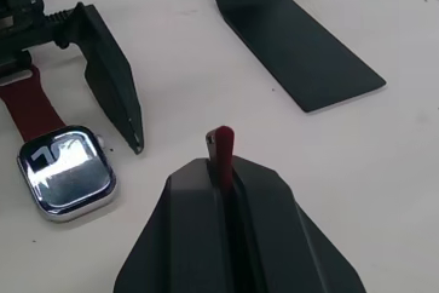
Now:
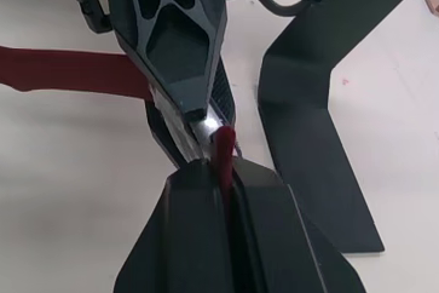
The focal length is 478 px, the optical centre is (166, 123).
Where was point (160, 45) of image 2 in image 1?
moved
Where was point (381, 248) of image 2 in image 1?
[383, 83]
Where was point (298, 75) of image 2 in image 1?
out of view
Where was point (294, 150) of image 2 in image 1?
[269, 38]
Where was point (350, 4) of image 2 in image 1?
out of view
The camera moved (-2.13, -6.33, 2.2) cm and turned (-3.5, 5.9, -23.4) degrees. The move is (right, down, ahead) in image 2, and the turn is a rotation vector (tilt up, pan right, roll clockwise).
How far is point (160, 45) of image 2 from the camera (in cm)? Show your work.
In image 1: it moved, so can't triangulate
Depth by eye ≈ 11.6 cm
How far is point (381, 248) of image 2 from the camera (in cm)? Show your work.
In image 1: (383, 83)
Lens distortion: small
Corrected for the turn = (383, 83) rotated by (3.5, -5.9, 23.4) degrees = (331, 133)
Parallax in y = 133 − 248 = -115 px
Pixels from centre = 133 − 123 = 10 px
Depth = (focal length × move down − pixels from centre × move ahead) / parallax = (478 × (-6.33) − 10 × 2.2) / (-115) = (-3025.74 − 22) / (-115) = -3047.74 / (-115) = 26.5 cm
